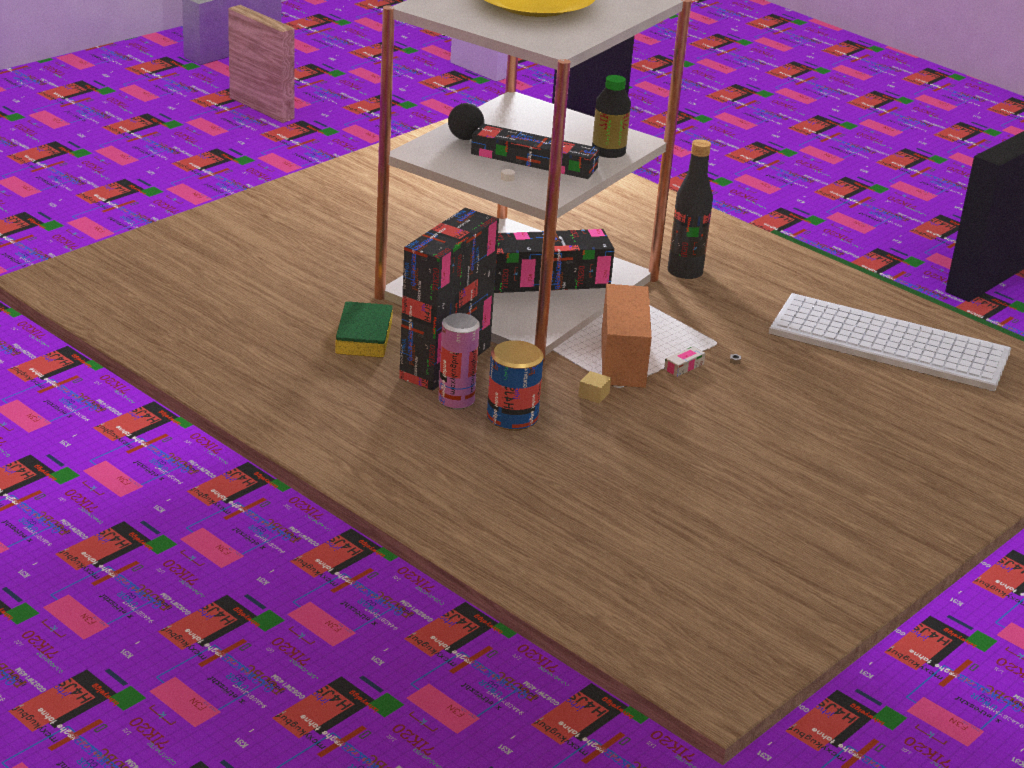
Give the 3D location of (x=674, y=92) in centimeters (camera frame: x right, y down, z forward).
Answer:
(25.2, -45.3, 284.2)

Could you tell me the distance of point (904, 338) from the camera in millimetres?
2871

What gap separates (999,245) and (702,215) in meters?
1.999

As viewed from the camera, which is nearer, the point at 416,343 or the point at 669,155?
the point at 416,343

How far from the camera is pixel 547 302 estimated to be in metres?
2.712

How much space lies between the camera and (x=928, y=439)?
265.1 centimetres

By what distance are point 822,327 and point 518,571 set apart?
0.811 m

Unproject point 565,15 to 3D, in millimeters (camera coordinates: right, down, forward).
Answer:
(78, -540, 2680)

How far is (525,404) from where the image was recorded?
8.452 ft

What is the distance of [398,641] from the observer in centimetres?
342.4

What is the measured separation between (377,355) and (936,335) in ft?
2.896

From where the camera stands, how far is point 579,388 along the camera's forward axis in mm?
2681

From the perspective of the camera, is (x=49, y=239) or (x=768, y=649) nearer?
(x=768, y=649)

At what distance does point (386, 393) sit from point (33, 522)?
1.296 metres

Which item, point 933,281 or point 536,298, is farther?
point 933,281

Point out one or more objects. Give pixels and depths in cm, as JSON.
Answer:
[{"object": "block", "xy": [594, 387], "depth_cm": 266.7}, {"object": "can", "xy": [458, 361], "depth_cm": 259.1}]

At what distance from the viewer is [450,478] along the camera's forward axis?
2486mm

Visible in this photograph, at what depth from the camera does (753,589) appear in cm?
231.8
